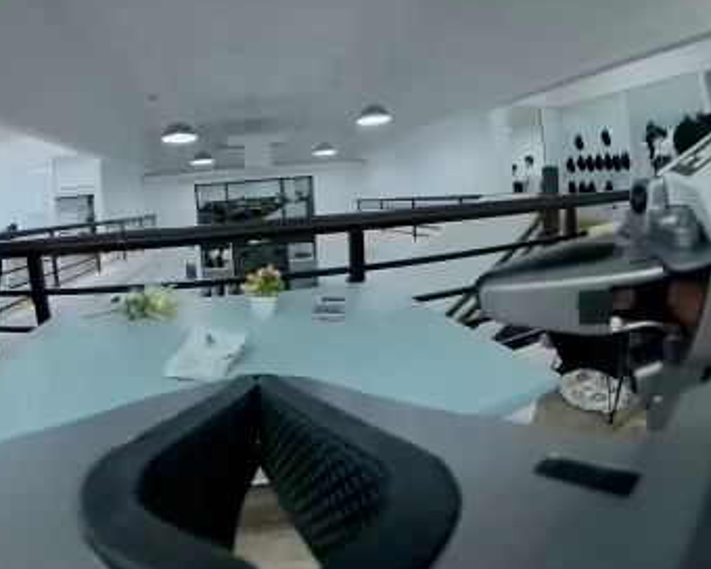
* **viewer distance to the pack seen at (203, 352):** 0.59 m
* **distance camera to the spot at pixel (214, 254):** 7.61 m
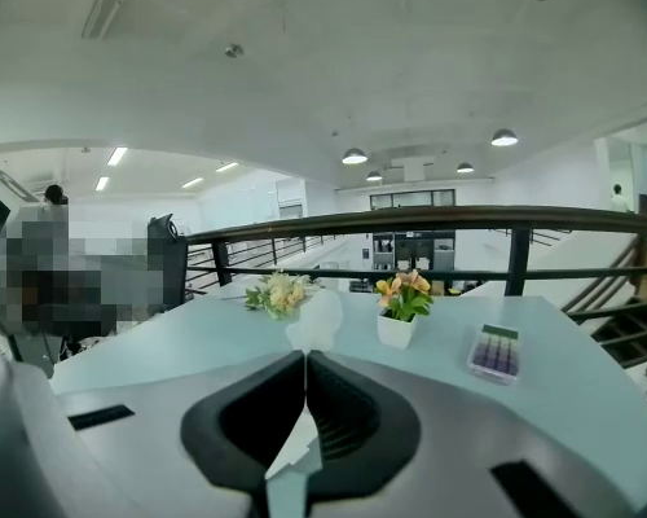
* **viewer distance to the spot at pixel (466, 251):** 5.98 m
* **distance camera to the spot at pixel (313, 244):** 5.72 m
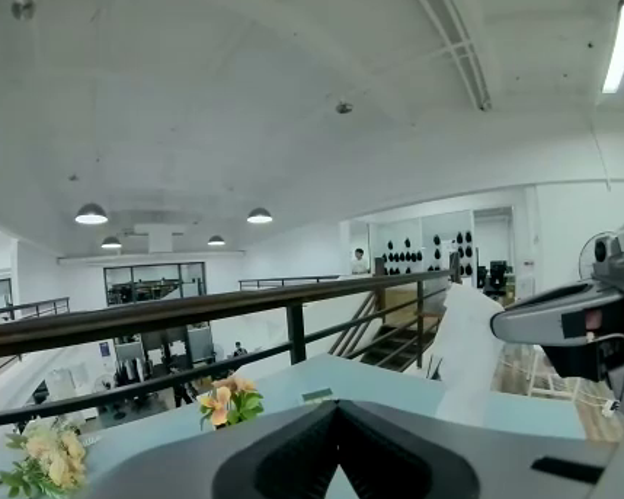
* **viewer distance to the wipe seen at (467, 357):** 0.15 m
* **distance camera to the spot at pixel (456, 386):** 0.15 m
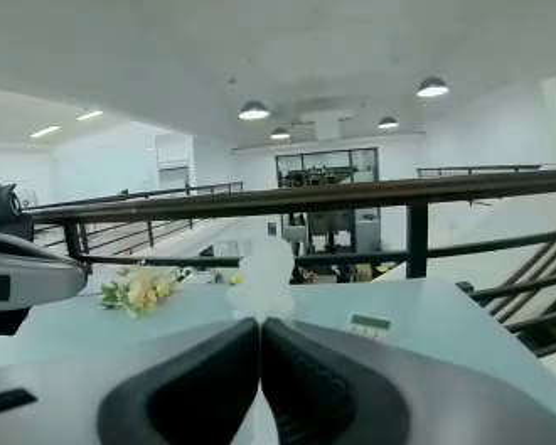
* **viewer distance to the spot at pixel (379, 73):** 4.47 m
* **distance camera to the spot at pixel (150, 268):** 0.66 m
